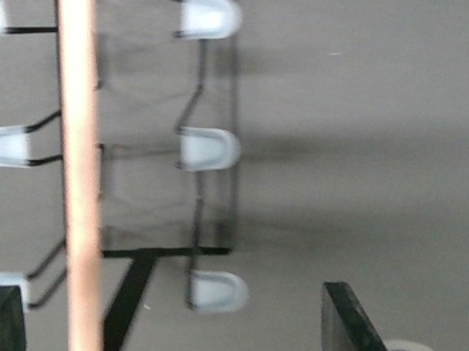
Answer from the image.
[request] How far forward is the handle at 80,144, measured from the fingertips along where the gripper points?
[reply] about 0.066 m
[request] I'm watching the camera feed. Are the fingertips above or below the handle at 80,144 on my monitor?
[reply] below
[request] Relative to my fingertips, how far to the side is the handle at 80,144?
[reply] left 0.045 m
